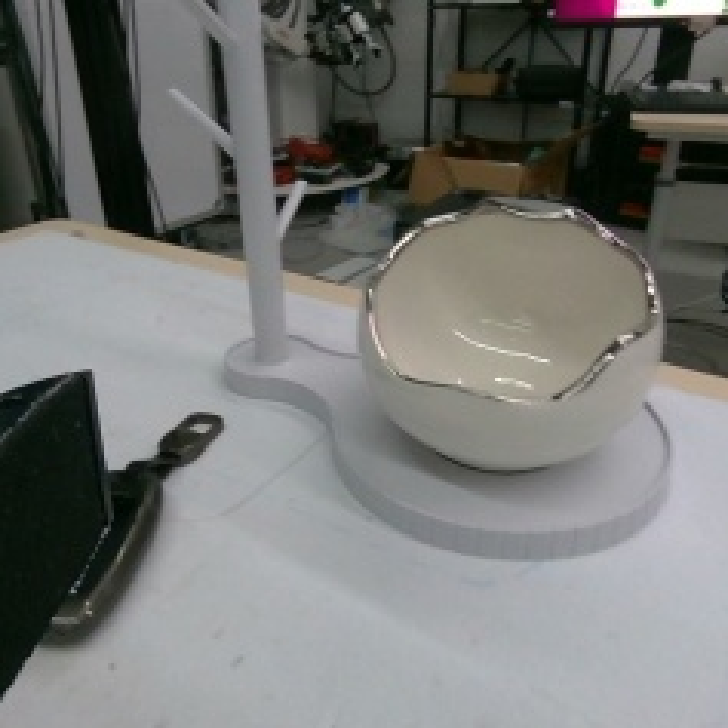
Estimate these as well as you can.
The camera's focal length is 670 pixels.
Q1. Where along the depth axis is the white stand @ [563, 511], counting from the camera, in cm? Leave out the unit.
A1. 28.2

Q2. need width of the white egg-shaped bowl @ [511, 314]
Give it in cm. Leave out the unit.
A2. 12.2

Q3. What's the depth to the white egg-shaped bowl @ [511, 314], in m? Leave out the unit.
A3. 0.350

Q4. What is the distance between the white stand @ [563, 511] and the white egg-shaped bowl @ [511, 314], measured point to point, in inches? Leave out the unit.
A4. 4.4

